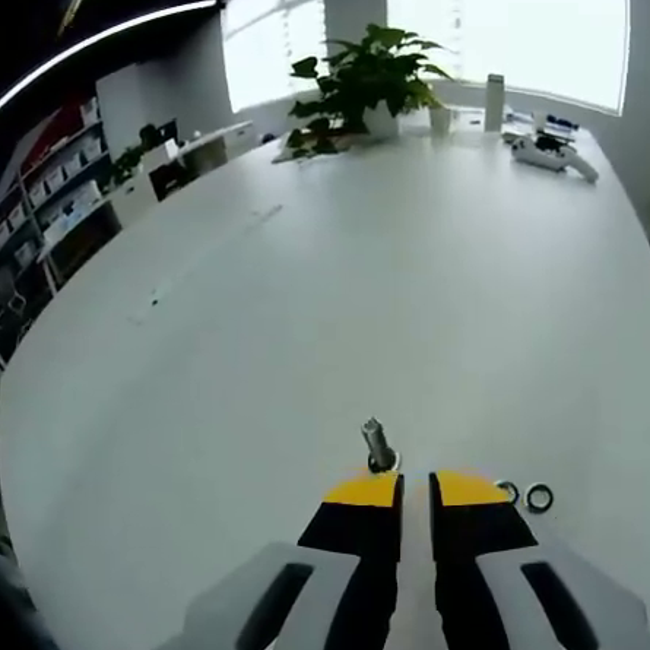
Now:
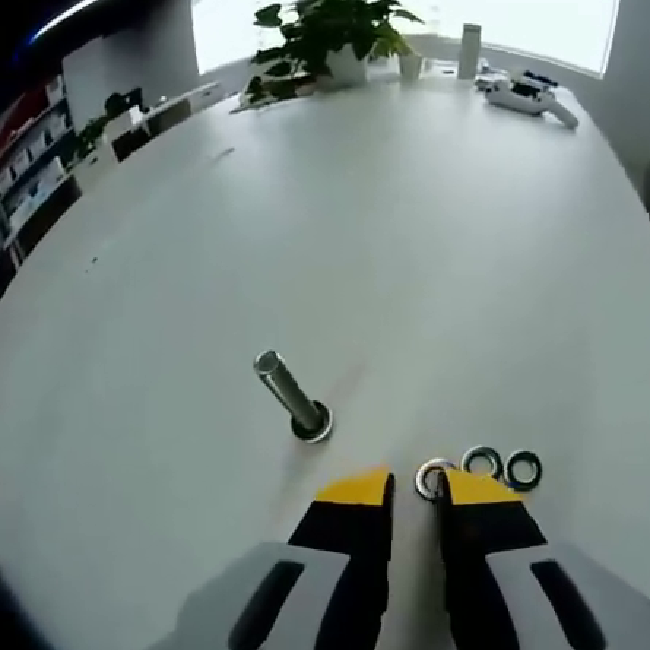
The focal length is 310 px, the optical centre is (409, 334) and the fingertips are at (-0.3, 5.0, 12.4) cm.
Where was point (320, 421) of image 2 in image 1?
[391, 461]
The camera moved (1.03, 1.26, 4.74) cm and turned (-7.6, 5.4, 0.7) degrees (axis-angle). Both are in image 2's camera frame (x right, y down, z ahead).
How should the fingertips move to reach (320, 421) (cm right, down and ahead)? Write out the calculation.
Same point in image 1: (391, 461)
Lens distortion: too large to triangulate
Depth ~ 13.0 cm
Right of the camera ~ -4.0 cm
Down from the camera ~ 3.9 cm
Offset = (right, down, depth) - fingertips = (-4.0, 3.9, 13.0) - (-0.3, 5.0, 12.4) = (-3.7, -1.1, 0.6) cm
Is that point where the fingertips would close? maybe
